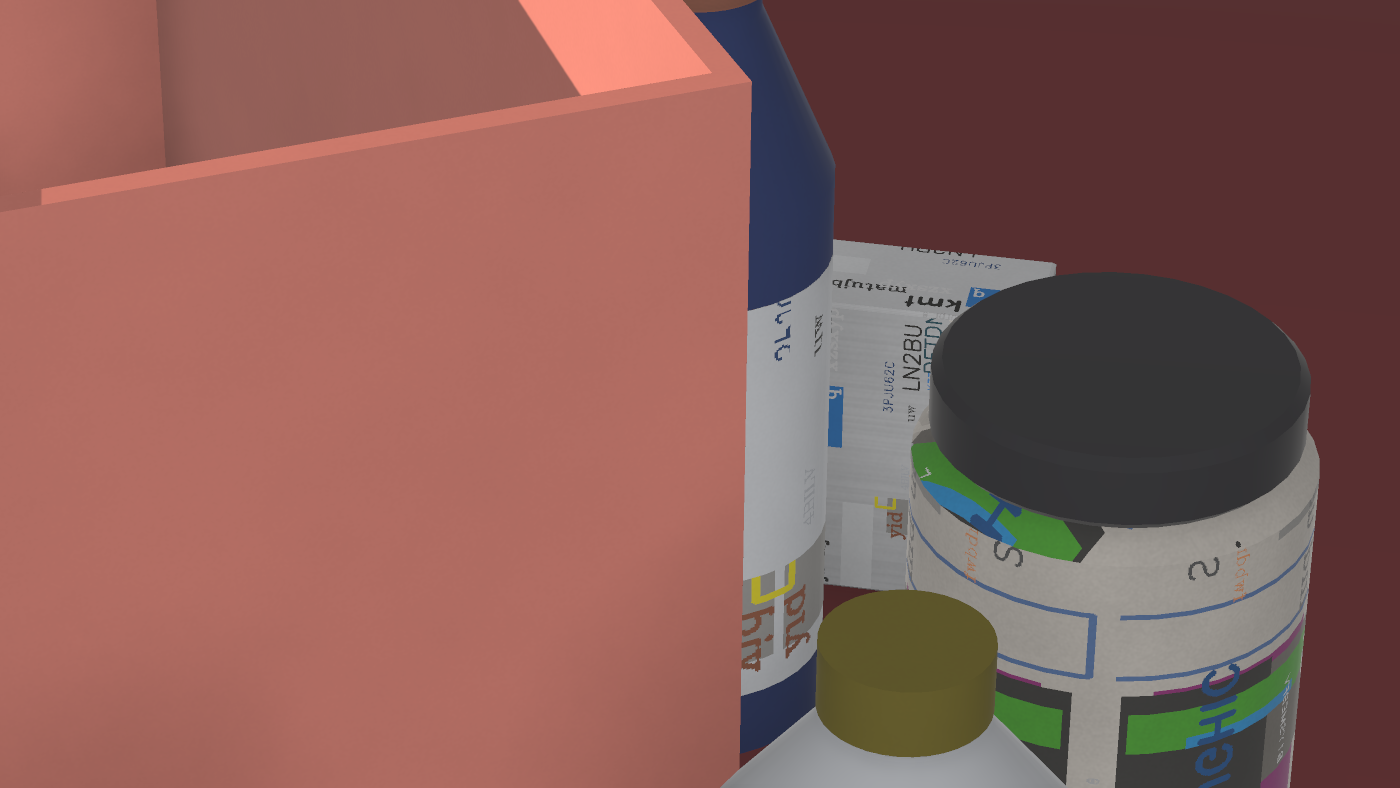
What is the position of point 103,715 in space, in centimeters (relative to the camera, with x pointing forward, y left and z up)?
(77.3, 10.0, -5.4)

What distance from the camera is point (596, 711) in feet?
2.663

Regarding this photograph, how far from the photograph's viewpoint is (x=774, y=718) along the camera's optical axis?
3.185 ft

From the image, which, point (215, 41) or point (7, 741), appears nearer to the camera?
point (7, 741)

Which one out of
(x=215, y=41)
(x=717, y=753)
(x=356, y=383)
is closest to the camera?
(x=356, y=383)

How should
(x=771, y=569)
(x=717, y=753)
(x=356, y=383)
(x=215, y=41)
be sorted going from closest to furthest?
(x=356, y=383)
(x=717, y=753)
(x=771, y=569)
(x=215, y=41)

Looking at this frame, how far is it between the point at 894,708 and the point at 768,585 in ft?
0.653

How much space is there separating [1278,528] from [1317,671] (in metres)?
0.165

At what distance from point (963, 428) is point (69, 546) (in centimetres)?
17.4

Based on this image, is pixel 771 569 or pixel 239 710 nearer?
pixel 239 710

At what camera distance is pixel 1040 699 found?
2.782ft

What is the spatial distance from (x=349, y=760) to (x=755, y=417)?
0.160 metres

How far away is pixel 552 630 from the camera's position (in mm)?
799

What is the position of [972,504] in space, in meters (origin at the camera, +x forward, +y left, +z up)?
(0.841, -0.050, -0.020)

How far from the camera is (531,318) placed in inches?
30.10

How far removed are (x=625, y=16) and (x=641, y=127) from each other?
0.048 meters

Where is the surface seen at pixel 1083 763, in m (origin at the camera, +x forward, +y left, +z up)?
(0.853, -0.071, -0.068)

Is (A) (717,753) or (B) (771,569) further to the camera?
(B) (771,569)

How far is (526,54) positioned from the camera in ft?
2.805

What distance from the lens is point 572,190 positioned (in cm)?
75.5

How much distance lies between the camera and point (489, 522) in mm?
782

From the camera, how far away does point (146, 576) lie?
30.00 inches

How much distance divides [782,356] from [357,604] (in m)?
0.167
